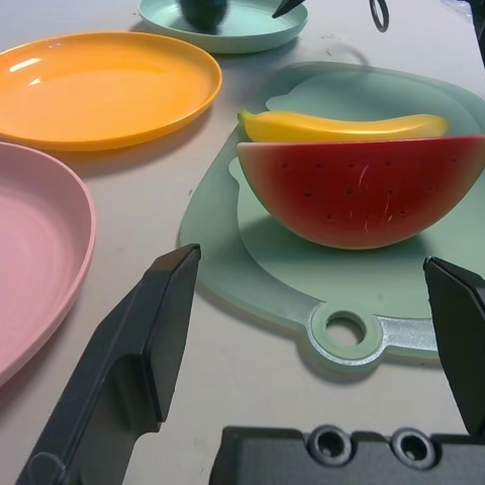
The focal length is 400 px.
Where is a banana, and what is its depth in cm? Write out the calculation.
Location: (289, 126)
Edge pixels: (245, 126), (448, 126)
Apparent span = 448 - 245 = 203 px
Actual span ≈ 15.1 cm
Depth = focal length · actual span / apparent span = 400 · 15.1 / 203 = 29.8 cm
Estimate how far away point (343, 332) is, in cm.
18.4
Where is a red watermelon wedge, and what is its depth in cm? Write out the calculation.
Location: (356, 194)
Edge pixels: (257, 197), (468, 190)
Apparent span = √((468 - 257)² + (197 - 190)²) = 211 px
Actual span ≈ 10.6 cm
Depth = focal length · actual span / apparent span = 400 · 10.6 / 211 = 20.1 cm
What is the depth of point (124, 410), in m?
0.083
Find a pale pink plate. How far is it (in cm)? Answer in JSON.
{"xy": [23, 206], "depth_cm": 22.5}
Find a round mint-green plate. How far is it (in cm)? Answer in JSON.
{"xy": [232, 37], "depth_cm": 38.8}
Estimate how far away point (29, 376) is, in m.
0.164
